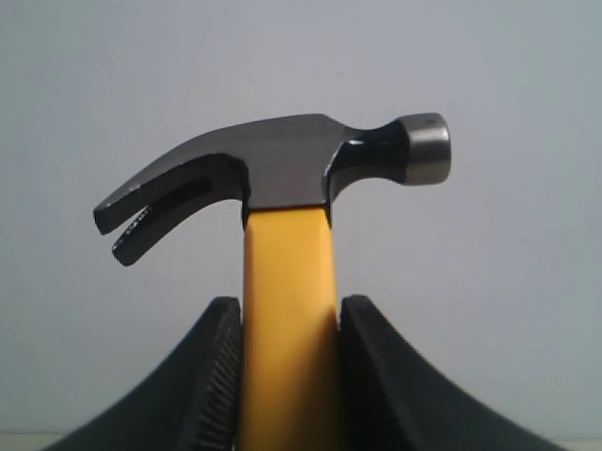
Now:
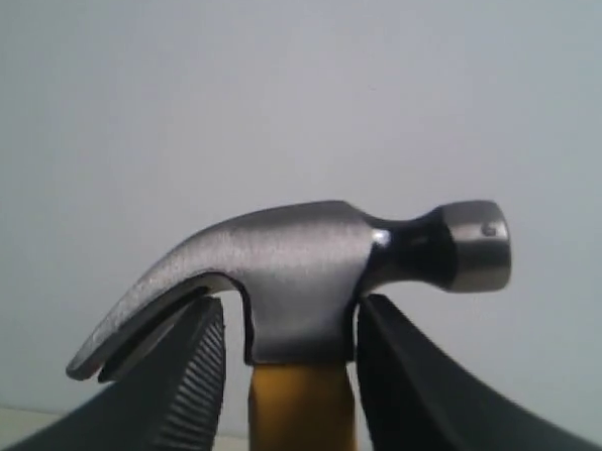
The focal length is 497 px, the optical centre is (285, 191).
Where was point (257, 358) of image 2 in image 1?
moved
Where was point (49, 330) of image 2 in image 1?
[46, 352]
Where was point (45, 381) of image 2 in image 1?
[48, 404]
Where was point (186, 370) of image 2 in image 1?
on the gripper
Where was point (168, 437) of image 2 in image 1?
on the gripper
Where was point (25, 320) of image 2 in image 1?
[21, 345]
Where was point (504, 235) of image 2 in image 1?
moved
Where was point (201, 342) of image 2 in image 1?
on the gripper
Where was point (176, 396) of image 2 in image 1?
on the gripper
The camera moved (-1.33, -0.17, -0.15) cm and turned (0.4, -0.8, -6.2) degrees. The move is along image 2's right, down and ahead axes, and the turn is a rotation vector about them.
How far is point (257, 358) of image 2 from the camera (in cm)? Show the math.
In image 1: it moved, so can't triangulate
Estimated depth ≈ 11.1 cm
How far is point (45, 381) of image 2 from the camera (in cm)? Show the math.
In image 1: (48, 404)
Lens distortion: small
With the camera's turn undone = (48, 404) rotated by (-0.4, 0.8, 6.2) degrees = (34, 380)
Shift in x = 34 - 45 = -11 px
Pixels from centre = 34 - 285 = -251 px
Depth = (focal length · move right - pixels from centre · move ahead) / shift = (497 · (-1.33) - (-251) · (-0.15)) / (-11) = (-661.01 - 37.65) / (-11) = -698.66 / (-11) = 63.5 cm
